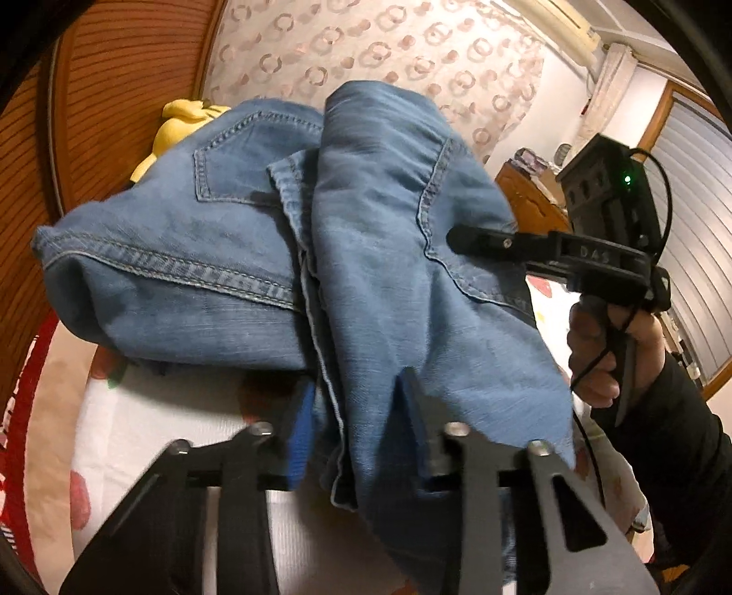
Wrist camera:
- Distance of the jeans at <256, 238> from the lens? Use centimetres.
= 12.5
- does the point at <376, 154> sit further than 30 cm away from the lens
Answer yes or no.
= No
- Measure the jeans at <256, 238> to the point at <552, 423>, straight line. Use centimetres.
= 16.3
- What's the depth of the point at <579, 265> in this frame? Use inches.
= 4.7
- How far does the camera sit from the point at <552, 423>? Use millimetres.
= 99
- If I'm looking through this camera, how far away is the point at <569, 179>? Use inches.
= 7.6
